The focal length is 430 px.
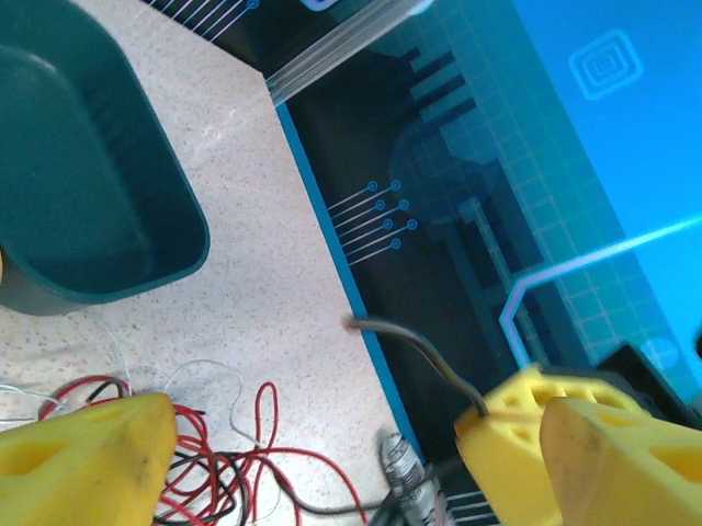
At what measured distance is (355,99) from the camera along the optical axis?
0.761 metres

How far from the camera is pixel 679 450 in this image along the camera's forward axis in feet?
0.227

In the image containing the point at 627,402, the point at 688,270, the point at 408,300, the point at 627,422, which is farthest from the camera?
the point at 408,300

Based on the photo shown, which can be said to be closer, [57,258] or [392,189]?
[57,258]

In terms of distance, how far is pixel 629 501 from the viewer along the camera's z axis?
6.4 centimetres

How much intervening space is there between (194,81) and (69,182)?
28.3 centimetres

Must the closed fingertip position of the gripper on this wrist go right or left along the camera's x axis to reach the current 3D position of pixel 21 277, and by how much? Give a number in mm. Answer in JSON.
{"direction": "left", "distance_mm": 185}

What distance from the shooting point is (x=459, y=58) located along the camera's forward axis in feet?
2.233

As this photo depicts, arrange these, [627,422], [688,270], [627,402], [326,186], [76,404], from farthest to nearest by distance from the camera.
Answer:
[326,186] → [688,270] → [76,404] → [627,402] → [627,422]

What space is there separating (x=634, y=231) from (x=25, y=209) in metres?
0.688

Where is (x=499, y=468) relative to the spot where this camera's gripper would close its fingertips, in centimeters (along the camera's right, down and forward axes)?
(4.6, 3.1, 4.1)

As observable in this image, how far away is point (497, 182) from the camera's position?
26.09 inches

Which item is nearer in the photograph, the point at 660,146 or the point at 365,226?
the point at 660,146

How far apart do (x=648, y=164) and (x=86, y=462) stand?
0.698 m

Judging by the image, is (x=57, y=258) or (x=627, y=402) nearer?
(x=627, y=402)

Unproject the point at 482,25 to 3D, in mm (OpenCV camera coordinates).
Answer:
(205, -371, 663)

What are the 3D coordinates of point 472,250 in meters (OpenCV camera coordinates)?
(0.194, -0.019, 0.682)

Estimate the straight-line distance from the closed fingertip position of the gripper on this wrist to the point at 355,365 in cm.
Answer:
55.2

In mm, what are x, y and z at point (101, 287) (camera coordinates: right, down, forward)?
(-196, 20, 333)

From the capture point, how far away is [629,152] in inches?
23.04

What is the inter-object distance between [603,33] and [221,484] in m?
0.726

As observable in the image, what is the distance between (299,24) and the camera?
0.693m

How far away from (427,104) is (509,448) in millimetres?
662

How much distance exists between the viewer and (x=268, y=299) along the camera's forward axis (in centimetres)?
51.6

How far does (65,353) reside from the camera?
295 millimetres

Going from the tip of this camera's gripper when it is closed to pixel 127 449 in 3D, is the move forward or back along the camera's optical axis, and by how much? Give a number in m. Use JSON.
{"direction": "back", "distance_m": 0.018}

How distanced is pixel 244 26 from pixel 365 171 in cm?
29.7
